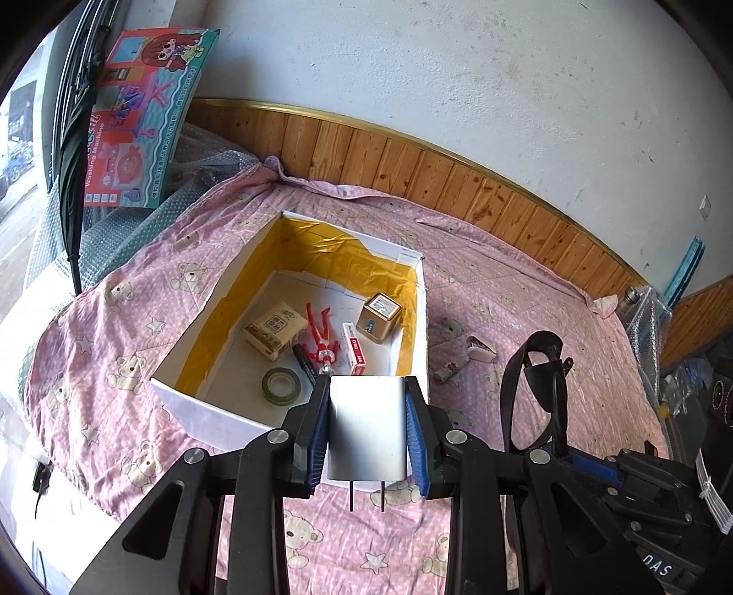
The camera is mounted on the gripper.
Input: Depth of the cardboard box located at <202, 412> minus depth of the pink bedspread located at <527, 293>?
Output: approximately -51.3 centimetres
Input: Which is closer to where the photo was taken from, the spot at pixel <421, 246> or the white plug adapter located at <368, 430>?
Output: the white plug adapter located at <368, 430>
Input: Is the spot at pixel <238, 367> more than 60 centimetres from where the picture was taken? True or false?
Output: false
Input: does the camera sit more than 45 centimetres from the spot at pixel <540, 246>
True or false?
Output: true
